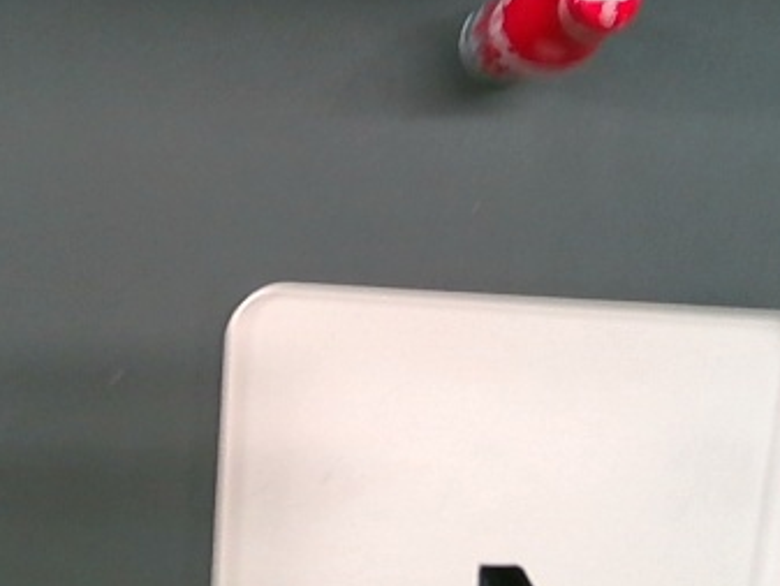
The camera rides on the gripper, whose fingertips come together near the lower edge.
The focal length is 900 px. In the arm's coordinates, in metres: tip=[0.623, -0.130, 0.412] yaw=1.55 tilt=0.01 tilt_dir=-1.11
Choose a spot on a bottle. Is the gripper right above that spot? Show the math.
Bottle: pixel (552, 19)
Going straight down, the gripper lands at: (253, 272)
Error right in the image: about 0.138 m
Error up in the image: about 0.131 m
Image right, in the arm's axes = (cos(yaw), sin(yaw)) = (cos(1.55), sin(1.55)) = (0.021, 1.000)
Image up, in the arm's axes = (-sin(yaw), cos(yaw)) = (-1.000, 0.021)
Move = error right * image right + error up * image up = 0.138 * (0.021, 1.000) + 0.131 * (-1.000, 0.021) = (-0.128, 0.141) m
New position = tip + move = (0.623, -0.130) + (-0.128, 0.141) = (0.495, 0.011) m
Length of the move = sqrt((-0.128)^2 + 0.141^2) = 0.190 m
Lined up (within 0.02 m)? 0.190 >= 0.02, so no
